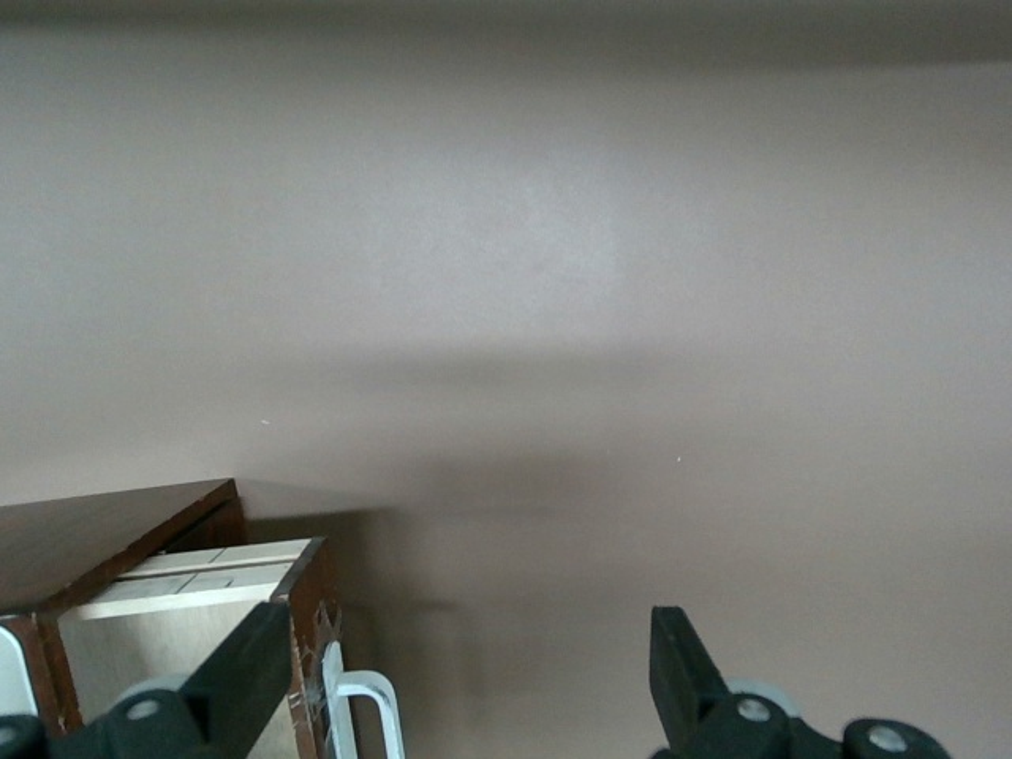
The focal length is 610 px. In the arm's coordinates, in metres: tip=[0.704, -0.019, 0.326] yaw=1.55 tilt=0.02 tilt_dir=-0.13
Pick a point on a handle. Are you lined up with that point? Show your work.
Handle: at (342, 687)
Going straight down, the gripper lands at: (494, 379)
Offset right in the picture ≈ -0.089 m
Offset up in the picture ≈ -0.156 m
Picture right, in the arm's axes = (cos(yaw), sin(yaw)) = (cos(1.55), sin(1.55)) = (0.021, 1.000)
Picture up, in the arm's axes = (-sin(yaw), cos(yaw)) = (-1.000, 0.021)
Move = offset right · picture right + offset up · picture up = -0.089 · (0.021, 1.000) + (-0.156) · (-1.000, 0.021) = (0.154, -0.092) m
Goal = tip + move = (0.704, -0.019) + (0.154, -0.092) = (0.858, -0.111) m
Length of the move = √(0.154² + (-0.092)²) = 0.179 m
Lined up (within 0.02 m)? 0.179 ≥ 0.02, so no
